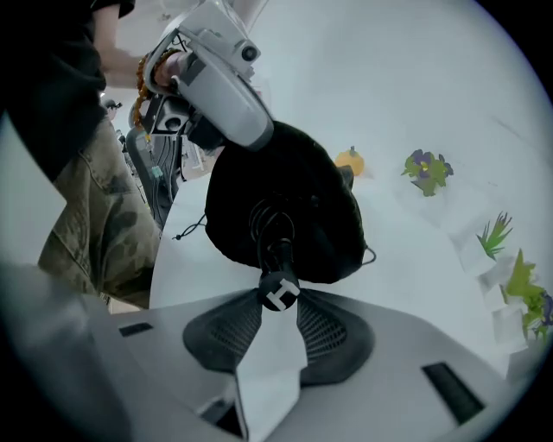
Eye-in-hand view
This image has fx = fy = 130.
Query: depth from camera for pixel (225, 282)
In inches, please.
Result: Approx. 6 in
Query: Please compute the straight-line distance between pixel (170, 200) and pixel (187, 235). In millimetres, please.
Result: Approx. 781 mm
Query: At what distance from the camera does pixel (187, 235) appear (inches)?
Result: Approx. 8 in
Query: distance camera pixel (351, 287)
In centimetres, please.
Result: Approx. 14 cm
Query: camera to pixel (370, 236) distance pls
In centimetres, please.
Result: Approx. 20 cm
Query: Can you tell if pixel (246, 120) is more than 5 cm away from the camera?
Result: Yes
